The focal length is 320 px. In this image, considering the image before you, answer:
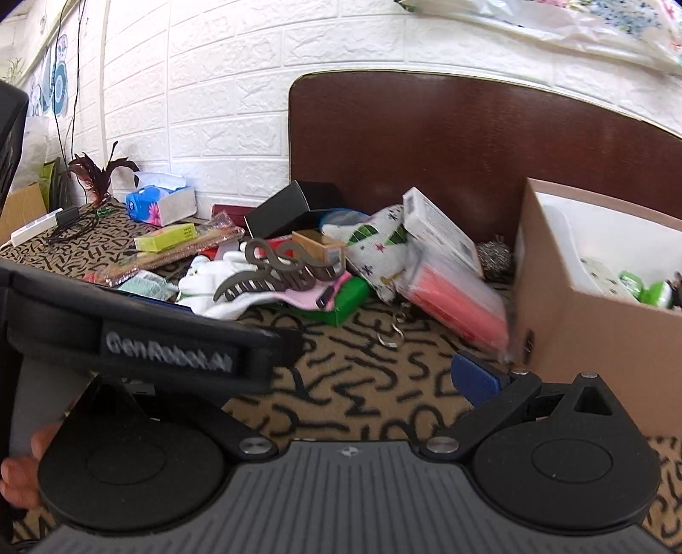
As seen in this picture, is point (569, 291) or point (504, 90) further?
point (504, 90)

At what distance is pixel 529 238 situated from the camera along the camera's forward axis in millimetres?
278

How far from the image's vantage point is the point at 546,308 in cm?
17.4

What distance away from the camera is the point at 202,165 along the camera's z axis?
21.83 inches

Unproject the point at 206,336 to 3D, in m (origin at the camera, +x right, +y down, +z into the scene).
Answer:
(-0.037, 0.015, 0.076)

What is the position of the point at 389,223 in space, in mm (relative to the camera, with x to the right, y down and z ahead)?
(42, -60, 338)

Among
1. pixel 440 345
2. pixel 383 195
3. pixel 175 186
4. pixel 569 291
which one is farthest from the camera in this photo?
pixel 175 186

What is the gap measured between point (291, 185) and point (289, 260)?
136 mm

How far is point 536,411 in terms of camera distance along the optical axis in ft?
0.25

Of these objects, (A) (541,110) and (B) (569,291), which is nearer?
(B) (569,291)

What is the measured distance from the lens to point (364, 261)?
1.039 ft

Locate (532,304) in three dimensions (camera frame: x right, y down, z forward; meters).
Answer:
(0.141, 0.020, 0.218)

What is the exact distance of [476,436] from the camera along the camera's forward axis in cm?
6.0

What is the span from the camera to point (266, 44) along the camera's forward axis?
0.40 m

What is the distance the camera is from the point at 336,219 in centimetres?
41.7

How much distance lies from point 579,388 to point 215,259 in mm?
396

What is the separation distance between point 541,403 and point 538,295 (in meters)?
0.15

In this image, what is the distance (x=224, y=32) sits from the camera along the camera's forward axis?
1.342 ft

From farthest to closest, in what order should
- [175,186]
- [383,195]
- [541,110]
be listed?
[175,186]
[383,195]
[541,110]

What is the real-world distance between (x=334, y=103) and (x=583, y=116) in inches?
13.32

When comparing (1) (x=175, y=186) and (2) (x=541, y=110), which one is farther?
(1) (x=175, y=186)

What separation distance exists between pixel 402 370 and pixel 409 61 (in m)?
0.38

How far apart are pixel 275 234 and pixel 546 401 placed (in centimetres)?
37.9
